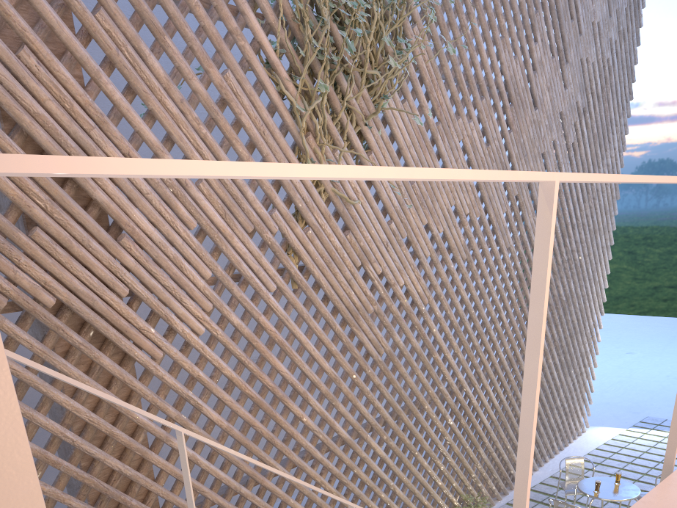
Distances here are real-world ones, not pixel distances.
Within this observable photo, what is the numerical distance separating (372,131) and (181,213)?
1.03 metres

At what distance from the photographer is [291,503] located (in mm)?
2308

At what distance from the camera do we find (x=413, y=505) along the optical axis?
3.06m

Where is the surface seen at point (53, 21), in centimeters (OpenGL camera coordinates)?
(-68, 51, -172)

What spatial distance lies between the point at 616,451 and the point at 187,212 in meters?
4.33

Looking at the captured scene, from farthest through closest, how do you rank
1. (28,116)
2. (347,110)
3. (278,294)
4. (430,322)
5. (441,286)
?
(441,286) > (430,322) > (347,110) > (278,294) > (28,116)

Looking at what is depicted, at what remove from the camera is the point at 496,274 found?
3.70m

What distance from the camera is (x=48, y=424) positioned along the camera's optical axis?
61.7 inches

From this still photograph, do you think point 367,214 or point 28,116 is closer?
point 28,116

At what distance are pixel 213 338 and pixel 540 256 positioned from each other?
1.60 meters

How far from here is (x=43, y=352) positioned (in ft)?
5.21

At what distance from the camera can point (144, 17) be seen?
1939mm

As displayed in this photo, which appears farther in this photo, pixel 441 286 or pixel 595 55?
pixel 595 55

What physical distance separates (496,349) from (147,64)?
260cm

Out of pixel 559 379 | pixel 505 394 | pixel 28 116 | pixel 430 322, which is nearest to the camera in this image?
pixel 28 116

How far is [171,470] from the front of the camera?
1863mm

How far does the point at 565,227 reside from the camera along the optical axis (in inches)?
177

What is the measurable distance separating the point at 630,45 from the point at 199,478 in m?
4.59

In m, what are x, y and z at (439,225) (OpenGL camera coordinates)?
(0.48, 0.12, -3.17)

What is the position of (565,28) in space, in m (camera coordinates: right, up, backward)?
(1.29, 1.18, -4.20)

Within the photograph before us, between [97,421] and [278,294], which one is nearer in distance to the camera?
[97,421]

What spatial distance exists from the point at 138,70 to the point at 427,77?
1.48 meters

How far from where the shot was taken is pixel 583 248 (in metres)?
4.87
